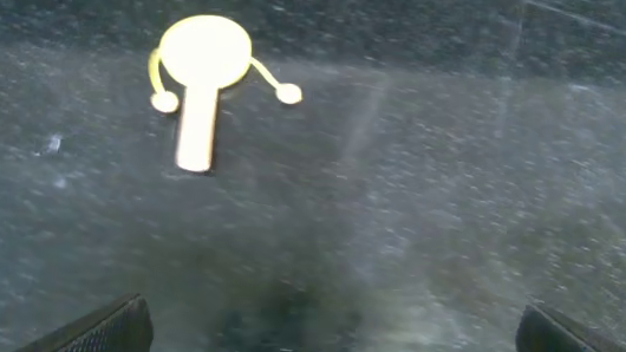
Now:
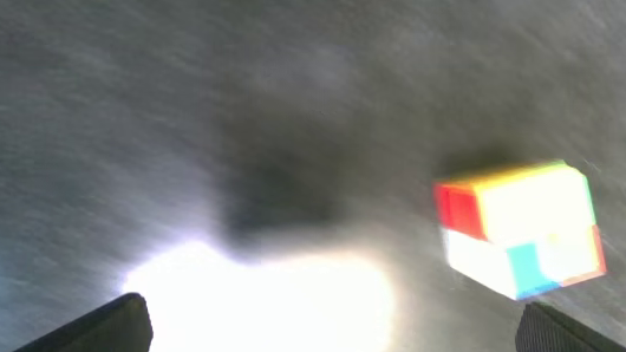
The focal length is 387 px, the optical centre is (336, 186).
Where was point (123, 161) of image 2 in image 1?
[537, 167]
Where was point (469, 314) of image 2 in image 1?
out of view
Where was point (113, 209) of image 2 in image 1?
[533, 206]
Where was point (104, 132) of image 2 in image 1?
[521, 144]
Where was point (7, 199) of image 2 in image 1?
[453, 191]
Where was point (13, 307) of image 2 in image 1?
[458, 289]
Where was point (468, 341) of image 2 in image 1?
out of view
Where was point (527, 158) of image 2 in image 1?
out of view
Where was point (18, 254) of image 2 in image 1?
[462, 239]
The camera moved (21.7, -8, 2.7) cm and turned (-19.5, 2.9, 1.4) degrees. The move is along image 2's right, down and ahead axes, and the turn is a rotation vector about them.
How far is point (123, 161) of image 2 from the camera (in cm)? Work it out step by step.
Same point in image 1: (537, 167)
Lens distortion: small
Corrected for the turn = (537, 167) rotated by (19.5, -2.9, -1.4) degrees = (525, 24)
Disparity in x = 525 - 123 = 402 px
Pixels from centre = 525 - 336 = 189 px
Depth = (focal length * move right - pixels from centre * move ahead) / disparity = (387 * 21.7 - 189 * 2.7) / 402 = (8397.9 - 510.3) / 402 = 7887.6 / 402 = 19.6 cm
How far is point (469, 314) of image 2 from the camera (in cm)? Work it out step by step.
Same point in image 1: out of view, so can't triangulate
Depth by eye: about 23.0 cm
